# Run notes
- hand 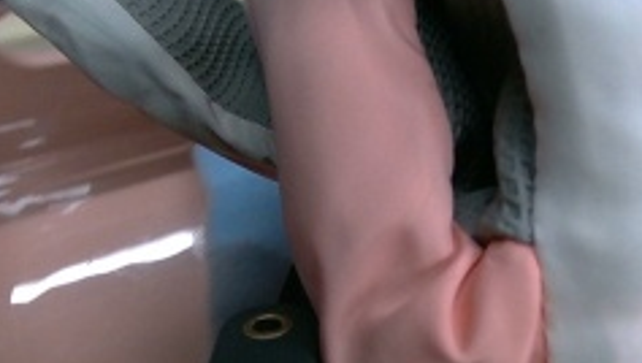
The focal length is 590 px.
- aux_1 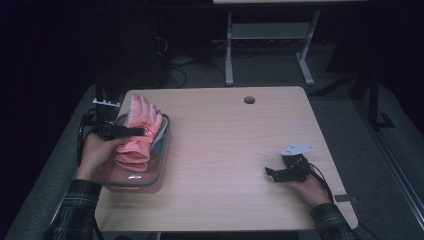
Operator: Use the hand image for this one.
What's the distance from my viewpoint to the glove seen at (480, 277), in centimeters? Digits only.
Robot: 6.4
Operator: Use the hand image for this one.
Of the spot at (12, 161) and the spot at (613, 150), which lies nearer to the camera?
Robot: spot at (613, 150)
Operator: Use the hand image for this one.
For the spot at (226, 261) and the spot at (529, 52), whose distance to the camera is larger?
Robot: spot at (226, 261)
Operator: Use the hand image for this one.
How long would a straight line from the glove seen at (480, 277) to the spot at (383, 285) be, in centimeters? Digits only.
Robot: 1.1
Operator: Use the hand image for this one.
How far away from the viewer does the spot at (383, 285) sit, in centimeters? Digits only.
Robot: 6.6
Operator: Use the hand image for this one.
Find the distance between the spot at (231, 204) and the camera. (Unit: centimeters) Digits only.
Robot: 23.8
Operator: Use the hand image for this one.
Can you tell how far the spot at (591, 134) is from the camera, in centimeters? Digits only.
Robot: 5.7
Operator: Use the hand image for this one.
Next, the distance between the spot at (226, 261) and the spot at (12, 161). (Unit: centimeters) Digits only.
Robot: 8.2
